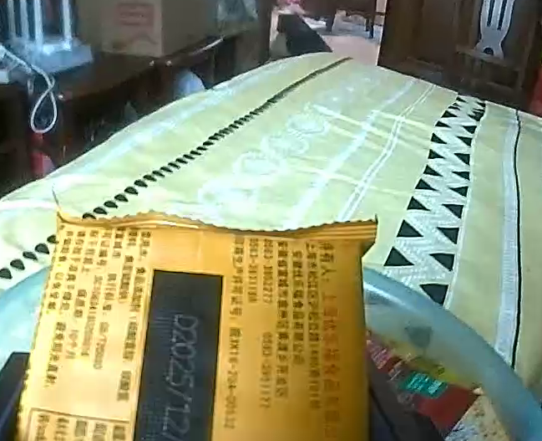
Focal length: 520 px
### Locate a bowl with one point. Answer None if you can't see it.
[482, 359]

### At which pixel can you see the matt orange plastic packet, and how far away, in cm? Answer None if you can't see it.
[199, 418], 8.7 cm

